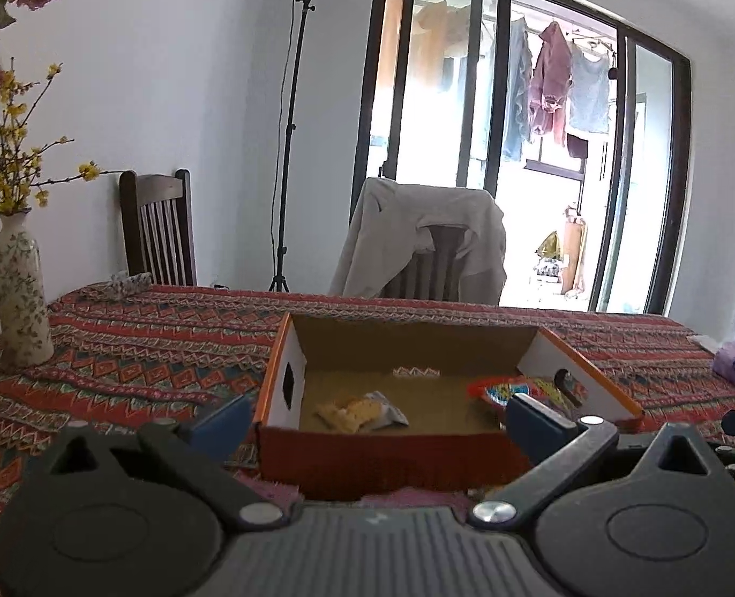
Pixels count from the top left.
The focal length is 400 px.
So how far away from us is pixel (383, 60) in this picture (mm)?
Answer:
1927 mm.
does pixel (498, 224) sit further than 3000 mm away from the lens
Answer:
No.
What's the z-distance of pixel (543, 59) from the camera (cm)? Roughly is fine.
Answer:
242 cm.
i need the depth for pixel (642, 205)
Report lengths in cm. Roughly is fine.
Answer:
235 cm.
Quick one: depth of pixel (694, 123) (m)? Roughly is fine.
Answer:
1.98 m.
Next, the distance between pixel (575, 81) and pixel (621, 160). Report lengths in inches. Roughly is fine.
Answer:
39 in.
